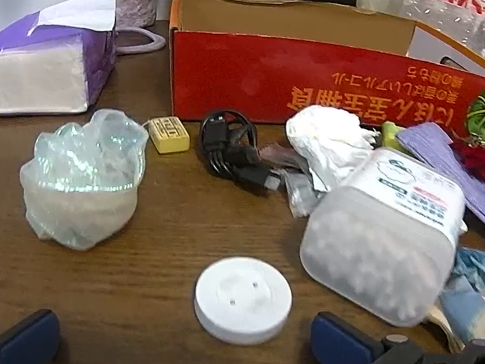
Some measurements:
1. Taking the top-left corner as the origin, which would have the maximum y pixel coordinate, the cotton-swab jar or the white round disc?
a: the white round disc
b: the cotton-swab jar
a
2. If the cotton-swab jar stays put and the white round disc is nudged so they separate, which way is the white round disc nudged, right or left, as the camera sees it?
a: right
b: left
b
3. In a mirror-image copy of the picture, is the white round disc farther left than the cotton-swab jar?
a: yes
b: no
b
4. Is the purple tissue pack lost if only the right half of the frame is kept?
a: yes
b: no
a
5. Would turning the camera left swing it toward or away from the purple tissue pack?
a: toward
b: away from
a
